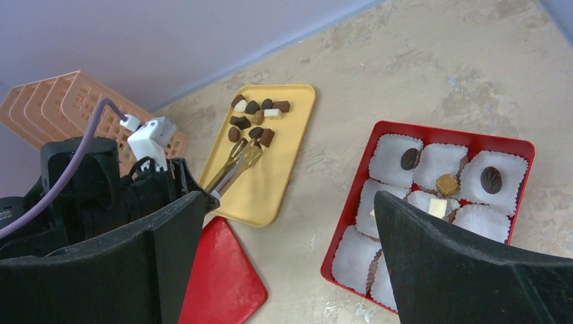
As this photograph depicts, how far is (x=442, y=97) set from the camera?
47.7cm

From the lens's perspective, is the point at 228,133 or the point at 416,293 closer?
the point at 416,293

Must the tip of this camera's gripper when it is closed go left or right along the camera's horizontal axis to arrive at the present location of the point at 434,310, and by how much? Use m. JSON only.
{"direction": "right", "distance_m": 0.045}

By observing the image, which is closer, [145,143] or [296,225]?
[145,143]

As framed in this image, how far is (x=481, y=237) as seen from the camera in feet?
0.29

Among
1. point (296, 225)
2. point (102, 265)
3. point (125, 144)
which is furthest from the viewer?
point (125, 144)

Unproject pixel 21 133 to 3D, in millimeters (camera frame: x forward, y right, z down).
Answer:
(696, -649, -81)

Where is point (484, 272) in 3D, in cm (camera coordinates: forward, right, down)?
(6.5, 4.3, 2.4)

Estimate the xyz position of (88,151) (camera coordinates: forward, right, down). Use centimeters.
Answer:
(30.6, -21.5, -1.6)

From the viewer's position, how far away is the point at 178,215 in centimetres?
11.5

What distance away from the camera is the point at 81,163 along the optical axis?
30.3 centimetres

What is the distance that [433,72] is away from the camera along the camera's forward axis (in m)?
0.50

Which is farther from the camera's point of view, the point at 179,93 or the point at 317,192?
the point at 179,93

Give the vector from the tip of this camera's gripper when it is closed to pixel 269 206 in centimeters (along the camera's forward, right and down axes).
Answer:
(40.1, -4.1, 6.0)

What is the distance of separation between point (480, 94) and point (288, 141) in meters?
0.34

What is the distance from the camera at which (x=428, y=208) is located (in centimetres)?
41.1

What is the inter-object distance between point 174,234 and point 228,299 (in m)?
0.46

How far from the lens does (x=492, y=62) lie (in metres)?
0.46

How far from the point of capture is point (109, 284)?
0.07m

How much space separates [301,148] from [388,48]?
0.844ft

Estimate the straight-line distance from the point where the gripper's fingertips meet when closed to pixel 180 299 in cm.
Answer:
6.6

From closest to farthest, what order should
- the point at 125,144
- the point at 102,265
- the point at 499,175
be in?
the point at 102,265, the point at 499,175, the point at 125,144

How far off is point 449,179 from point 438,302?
368 millimetres

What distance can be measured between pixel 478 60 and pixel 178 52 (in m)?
0.66

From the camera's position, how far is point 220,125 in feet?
2.32

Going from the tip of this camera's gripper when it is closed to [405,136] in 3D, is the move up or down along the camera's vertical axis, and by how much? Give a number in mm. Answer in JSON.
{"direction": "up", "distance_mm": 63}

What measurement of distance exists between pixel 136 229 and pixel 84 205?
284 millimetres
